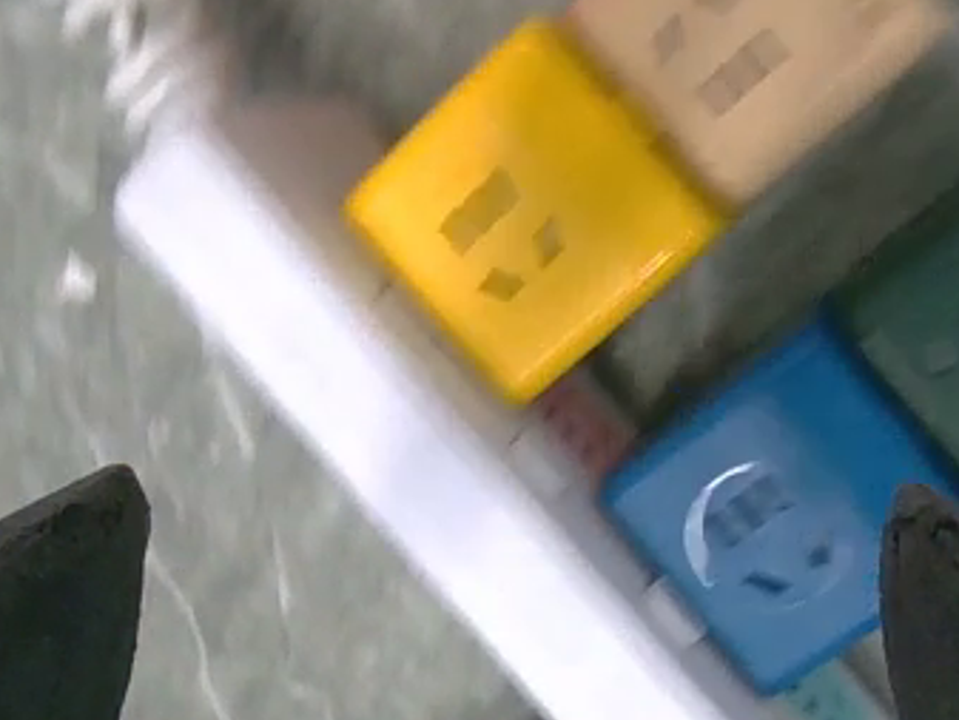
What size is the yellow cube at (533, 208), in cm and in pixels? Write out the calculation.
Real span ≈ 6.0 cm
Edges: (425, 306), (639, 114)
Span in the image = √((639 - 425)² + (306 - 114)²) = 288 px
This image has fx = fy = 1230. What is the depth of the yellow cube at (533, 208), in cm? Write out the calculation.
Depth = focal length · real span / span in the image = 1230 · 6.0 / 288 = 25.6 cm
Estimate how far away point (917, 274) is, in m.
0.249
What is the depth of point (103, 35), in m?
0.302
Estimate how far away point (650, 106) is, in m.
0.252
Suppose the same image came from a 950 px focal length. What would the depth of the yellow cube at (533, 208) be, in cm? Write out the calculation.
Depth = focal length · real span / span in the image = 950 · 6.0 / 288 = 19.8 cm
